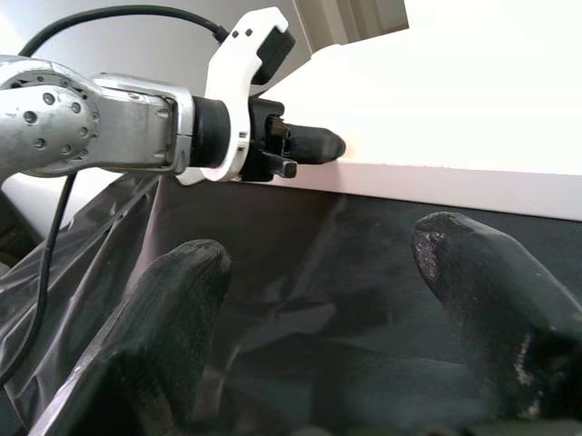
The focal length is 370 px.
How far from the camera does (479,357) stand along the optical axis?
7.3 cm

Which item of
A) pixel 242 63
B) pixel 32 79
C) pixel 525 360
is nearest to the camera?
pixel 525 360

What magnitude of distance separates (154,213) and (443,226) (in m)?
0.377

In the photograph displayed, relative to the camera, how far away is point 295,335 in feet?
0.749

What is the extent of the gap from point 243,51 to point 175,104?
0.060 metres

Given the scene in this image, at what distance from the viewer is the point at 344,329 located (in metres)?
0.220

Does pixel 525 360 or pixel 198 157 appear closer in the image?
pixel 525 360

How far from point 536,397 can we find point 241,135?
20.7cm

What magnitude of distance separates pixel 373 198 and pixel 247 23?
156 millimetres

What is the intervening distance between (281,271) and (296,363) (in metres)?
0.077

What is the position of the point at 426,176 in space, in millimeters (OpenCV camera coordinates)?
(94, -25, 257)

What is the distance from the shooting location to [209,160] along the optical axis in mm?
240

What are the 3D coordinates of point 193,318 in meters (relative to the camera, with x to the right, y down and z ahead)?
(-0.020, 0.022, 0.075)

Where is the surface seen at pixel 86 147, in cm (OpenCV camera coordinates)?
(-10.9, -3.5, 19.5)

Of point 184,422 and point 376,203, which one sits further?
point 376,203

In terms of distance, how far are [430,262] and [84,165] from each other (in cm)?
18.3

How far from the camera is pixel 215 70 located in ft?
0.815

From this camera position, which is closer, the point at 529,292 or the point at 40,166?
the point at 529,292

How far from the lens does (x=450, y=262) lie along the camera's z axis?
0.272 feet

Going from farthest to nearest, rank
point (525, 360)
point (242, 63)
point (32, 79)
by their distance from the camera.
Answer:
1. point (242, 63)
2. point (32, 79)
3. point (525, 360)

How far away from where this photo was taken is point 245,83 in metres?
0.242

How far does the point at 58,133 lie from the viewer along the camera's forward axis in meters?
0.180

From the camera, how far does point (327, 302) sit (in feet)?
0.785
